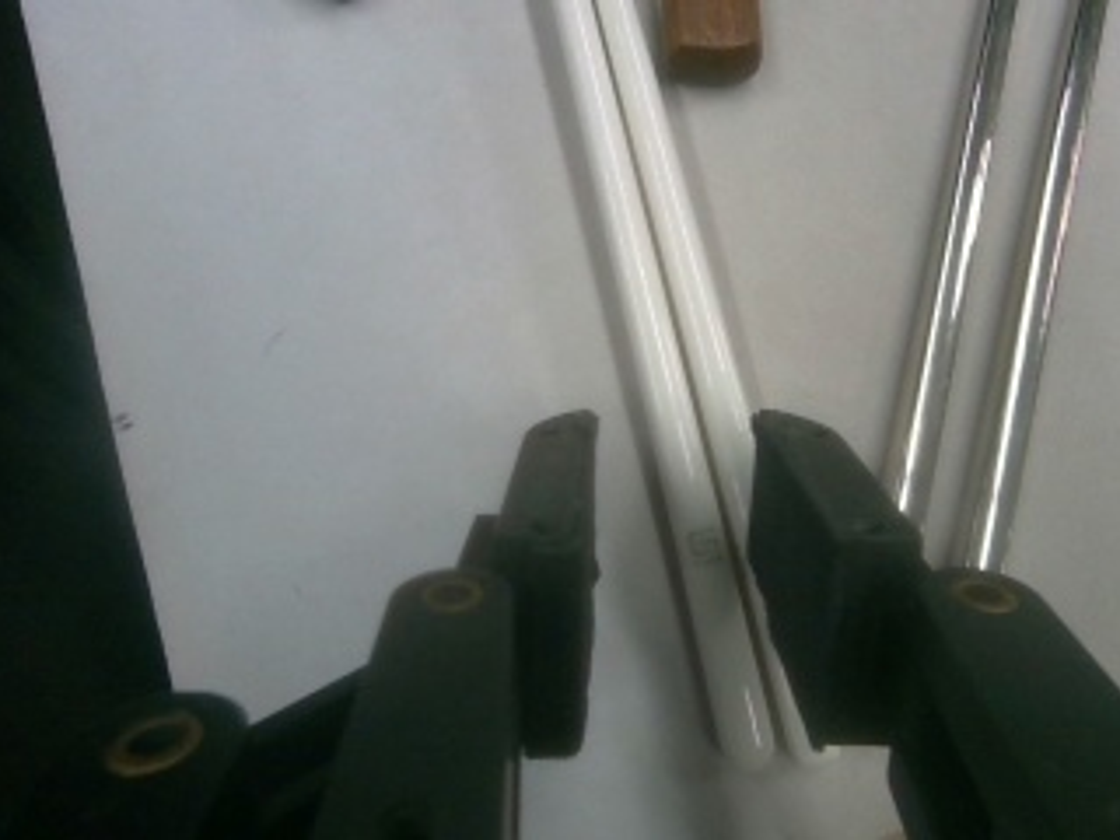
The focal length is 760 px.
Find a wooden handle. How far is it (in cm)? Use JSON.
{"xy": [715, 33], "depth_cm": 12.4}
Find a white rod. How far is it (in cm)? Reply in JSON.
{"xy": [708, 579], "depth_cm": 11.9}
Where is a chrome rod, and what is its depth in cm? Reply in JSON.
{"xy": [981, 537], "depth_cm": 12.0}
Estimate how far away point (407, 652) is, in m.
0.061
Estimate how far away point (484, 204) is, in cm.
12.8
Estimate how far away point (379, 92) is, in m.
0.132
